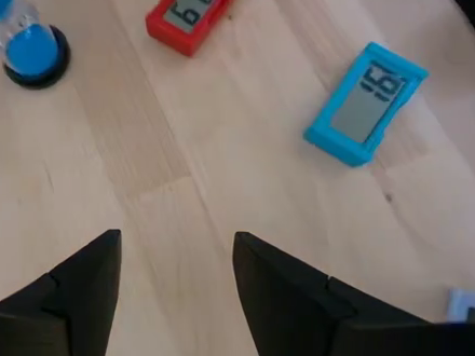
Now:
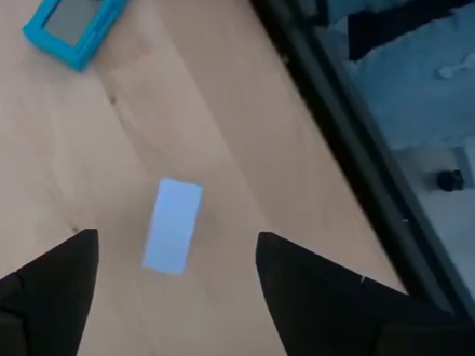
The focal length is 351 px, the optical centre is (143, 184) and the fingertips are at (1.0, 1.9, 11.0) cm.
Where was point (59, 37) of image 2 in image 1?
[347, 135]
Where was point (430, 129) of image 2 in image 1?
out of view
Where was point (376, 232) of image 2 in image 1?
out of view
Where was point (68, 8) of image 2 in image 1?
[353, 107]
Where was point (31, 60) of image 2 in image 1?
[302, 153]
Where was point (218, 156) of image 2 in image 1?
out of view
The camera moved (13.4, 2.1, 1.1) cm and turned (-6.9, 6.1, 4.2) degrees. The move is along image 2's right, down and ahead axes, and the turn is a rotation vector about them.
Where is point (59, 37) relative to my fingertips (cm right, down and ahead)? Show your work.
Match in image 1: (347, 135)
Lens distortion: small
With the camera's turn undone = (347, 135) rotated by (6.9, -6.1, -4.2) degrees = (299, 82)
Disparity in x = 299 − 59 = 240 px
Pixels from centre = 299 − 143 = 156 px
Depth = (focal length × move right − pixels from centre × move ahead) ÷ disparity = (351 × 13.4 − 156 × 1.1) ÷ 240 = (4703.4 − 171.6) ÷ 240 = 4531.8 ÷ 240 = 18.9 cm
Right of the camera = (x − centre x) × depth ÷ focal length = (59 − 143) × 18.9 ÷ 351 = -4.5 cm
Down from the camera = (y − centre y) × depth ÷ focal length = (37 − 184) × 18.9 ÷ 351 = -7.9 cm
From the fingertips = (right, down, depth) − fingertips = (-4.5, -7.9, 18.9) − (1.0, 1.9, 11.0) = (-5.5, -9.8, 7.9) cm
Would closing now pinch that exact spot? no
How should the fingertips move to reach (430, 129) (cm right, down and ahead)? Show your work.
Match in image 1: out of view, so can't triangulate
Estimated depth ≈ 18.7 cm
Right of the camera ≈ 15.5 cm
Down from the camera ≈ -3.0 cm
From the fingertips = (right, down, depth) − fingertips = (15.5, -3.0, 18.7) − (1.0, 1.9, 11.0) = (14.5, -4.9, 7.7) cm
Would closing now pinch that exact spot? no
